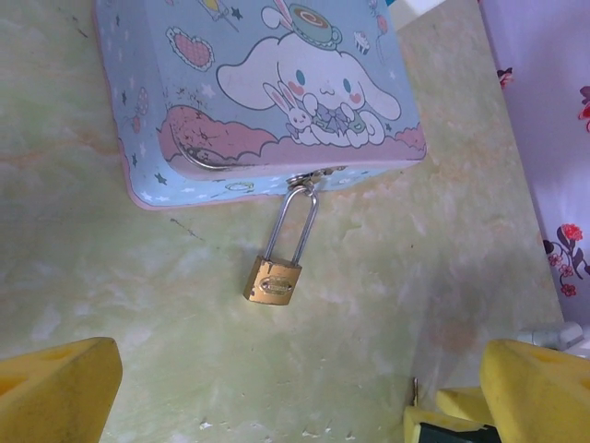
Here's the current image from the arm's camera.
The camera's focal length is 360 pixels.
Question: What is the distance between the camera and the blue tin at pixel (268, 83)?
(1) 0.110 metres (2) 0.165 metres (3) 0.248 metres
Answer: 2

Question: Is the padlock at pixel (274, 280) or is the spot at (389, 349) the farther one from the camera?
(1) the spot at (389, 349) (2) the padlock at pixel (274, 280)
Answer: 1

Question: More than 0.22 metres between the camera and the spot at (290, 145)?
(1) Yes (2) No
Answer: 2

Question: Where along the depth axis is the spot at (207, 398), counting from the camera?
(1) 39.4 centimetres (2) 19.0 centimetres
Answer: 2

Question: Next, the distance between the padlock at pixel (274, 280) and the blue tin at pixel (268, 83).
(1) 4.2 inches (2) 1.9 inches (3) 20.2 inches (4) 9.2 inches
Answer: 1

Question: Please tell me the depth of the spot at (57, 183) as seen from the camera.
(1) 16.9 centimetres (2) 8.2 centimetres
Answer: 1

